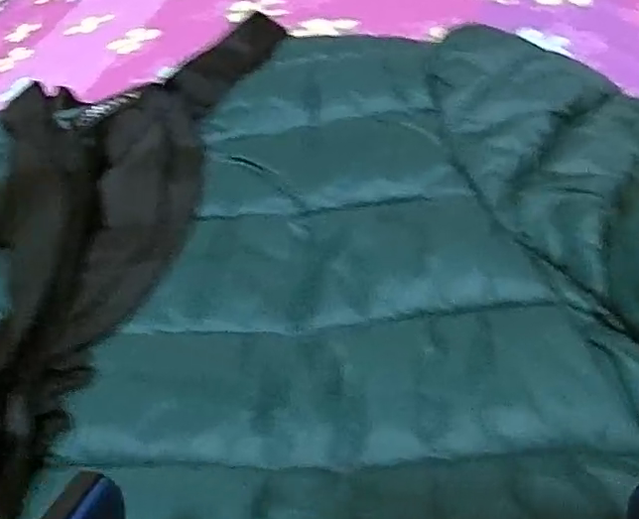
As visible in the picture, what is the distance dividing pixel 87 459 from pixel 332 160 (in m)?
0.145

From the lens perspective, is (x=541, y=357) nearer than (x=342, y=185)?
Yes

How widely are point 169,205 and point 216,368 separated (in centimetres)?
8.1

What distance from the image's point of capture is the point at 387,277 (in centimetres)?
19.6

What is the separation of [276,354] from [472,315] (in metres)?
0.061

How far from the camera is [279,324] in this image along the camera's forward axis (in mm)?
193

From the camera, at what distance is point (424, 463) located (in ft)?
0.487

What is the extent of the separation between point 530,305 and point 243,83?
0.181m

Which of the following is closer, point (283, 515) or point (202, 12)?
point (283, 515)

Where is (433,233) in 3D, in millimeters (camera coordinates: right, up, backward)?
(38, 9, -203)

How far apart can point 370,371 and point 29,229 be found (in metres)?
0.157

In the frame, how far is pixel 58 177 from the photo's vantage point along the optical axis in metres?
0.257

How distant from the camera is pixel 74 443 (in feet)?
0.543

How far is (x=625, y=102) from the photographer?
0.240m

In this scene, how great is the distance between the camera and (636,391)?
14.5 cm

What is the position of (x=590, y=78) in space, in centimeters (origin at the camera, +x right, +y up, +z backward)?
(12.0, 8.4, -24.6)

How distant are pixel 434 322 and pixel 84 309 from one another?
0.387ft

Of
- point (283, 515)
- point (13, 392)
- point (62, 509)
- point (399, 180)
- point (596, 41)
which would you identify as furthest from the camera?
point (596, 41)

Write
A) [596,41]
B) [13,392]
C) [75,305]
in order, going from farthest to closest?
[596,41] → [75,305] → [13,392]

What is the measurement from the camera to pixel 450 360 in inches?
6.62

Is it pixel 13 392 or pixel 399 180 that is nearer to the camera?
pixel 13 392

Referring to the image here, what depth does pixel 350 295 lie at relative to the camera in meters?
0.195

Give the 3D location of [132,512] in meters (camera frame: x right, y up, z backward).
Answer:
(-0.051, -0.066, -0.147)
